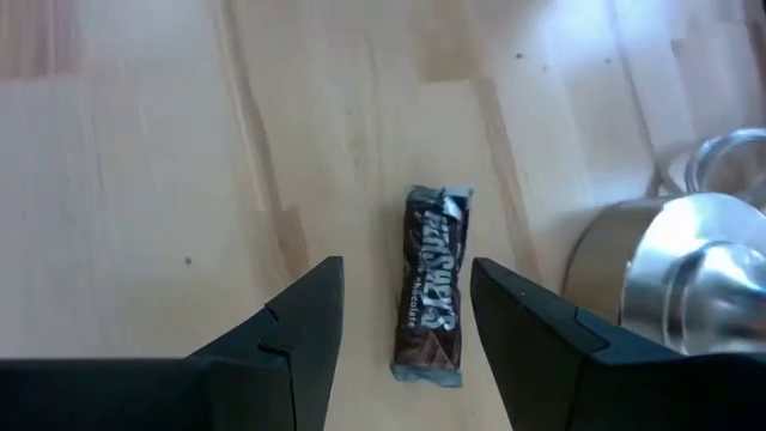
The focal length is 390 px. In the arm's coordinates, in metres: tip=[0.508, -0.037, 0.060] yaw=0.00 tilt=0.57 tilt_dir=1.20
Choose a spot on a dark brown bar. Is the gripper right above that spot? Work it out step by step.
Dark brown bar: at (435, 284)
Going straight down, the gripper lands at: (373, 279)
Gap right in the picture: about 0.023 m
Gap up in the picture: about -0.002 m
Picture right, in the arm's axes = (cos(yaw), sin(yaw)) = (cos(0.00), sin(0.00)) = (1.000, 0.000)
Picture up, in the arm's axes = (-sin(yaw), cos(yaw)) = (0.000, 1.000)
Move = gap right * picture right + gap up * picture up = 0.023 * (1.000, 0.000) + (-0.002) * (0.000, 1.000) = (0.023, -0.002) m
New position = tip + move = (0.508, -0.037) + (0.023, -0.002) = (0.531, -0.039) m
Distance to move = sqrt(0.023^2 + (-0.002)^2) = 0.023 m
Lined up (within 0.02 m)? 0.023 >= 0.02, so no
